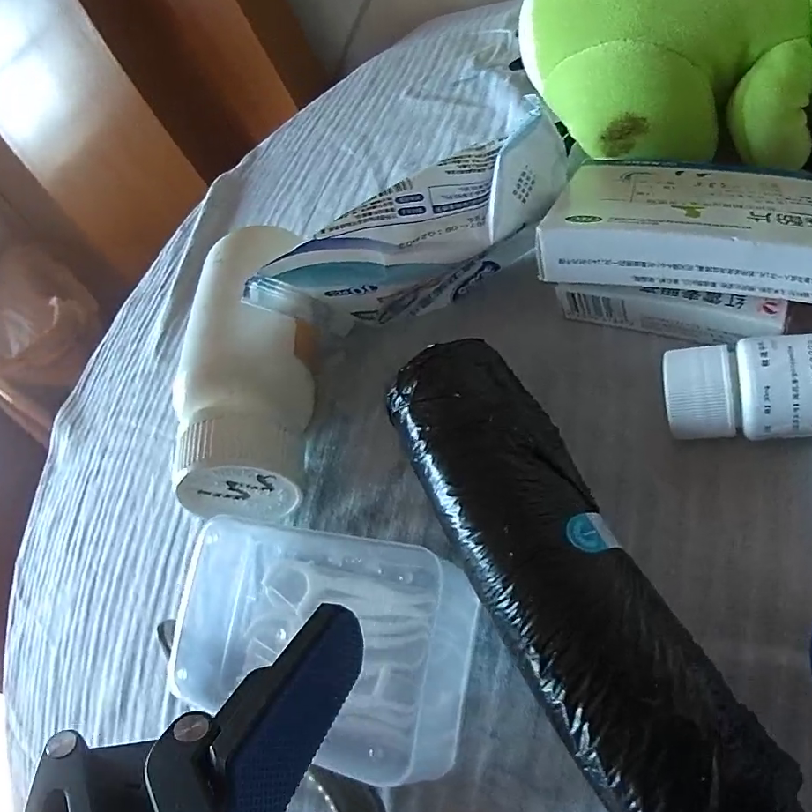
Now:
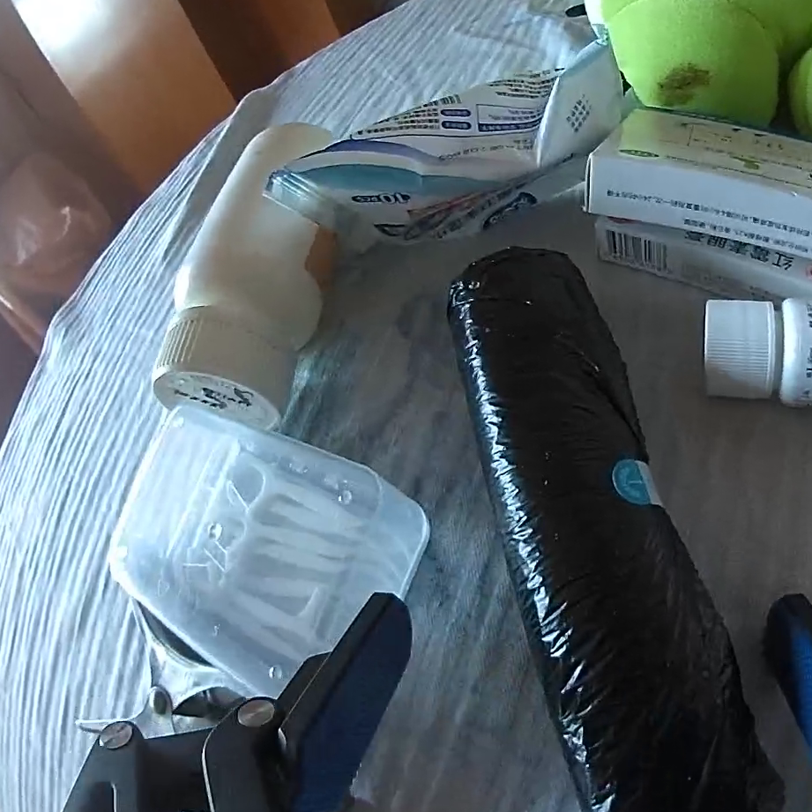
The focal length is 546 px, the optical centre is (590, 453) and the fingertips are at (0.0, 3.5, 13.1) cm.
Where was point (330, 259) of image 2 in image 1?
[313, 348]
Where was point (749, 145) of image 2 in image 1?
[692, 188]
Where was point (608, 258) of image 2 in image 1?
[572, 317]
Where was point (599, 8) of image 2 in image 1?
[535, 67]
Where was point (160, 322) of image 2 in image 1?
[161, 417]
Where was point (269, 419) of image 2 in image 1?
[291, 501]
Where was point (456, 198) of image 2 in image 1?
[420, 282]
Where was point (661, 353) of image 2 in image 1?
[627, 406]
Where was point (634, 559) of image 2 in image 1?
[603, 600]
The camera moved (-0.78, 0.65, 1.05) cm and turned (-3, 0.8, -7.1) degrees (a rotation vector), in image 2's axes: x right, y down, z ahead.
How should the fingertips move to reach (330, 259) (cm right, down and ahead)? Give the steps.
In image 1: (313, 348)
Lens distortion: too large to triangulate
Estimated depth ≈ 15.2 cm
Right of the camera ≈ -8.3 cm
Down from the camera ≈ -6.2 cm
From the fingertips = (right, down, depth) - fingertips = (-8.3, -6.2, 15.2) - (0.0, 3.5, 13.1) = (-8.3, -9.7, 2.1) cm
Between the fingers? no
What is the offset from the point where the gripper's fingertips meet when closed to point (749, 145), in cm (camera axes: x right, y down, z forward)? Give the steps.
In image 1: (692, 188)
Lens distortion: too large to triangulate
Estimated depth ≈ 14.1 cm
Right of the camera ≈ 4.8 cm
Down from the camera ≈ -9.3 cm
From the fingertips = (right, down, depth) - fingertips = (4.8, -9.3, 14.1) - (0.0, 3.5, 13.1) = (4.8, -12.8, 1.0) cm
Between the fingers? no
